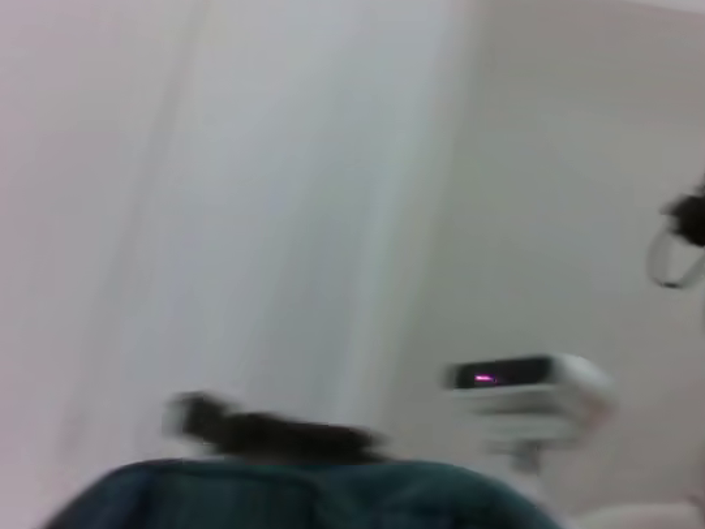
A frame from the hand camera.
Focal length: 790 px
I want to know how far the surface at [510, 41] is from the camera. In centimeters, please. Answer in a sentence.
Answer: The surface at [510, 41] has a depth from the camera of 176.3 cm.
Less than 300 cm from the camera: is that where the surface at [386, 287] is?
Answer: yes
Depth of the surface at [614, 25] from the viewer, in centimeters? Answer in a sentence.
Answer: The surface at [614, 25] appears at a camera distance of 175.9 cm.
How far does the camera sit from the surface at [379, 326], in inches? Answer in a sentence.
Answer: The surface at [379, 326] lies at roughly 59.3 in from the camera.
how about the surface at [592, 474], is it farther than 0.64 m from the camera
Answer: yes
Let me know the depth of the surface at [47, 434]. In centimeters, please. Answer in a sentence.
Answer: From where the picture was taken, the surface at [47, 434] is about 65.4 cm away.
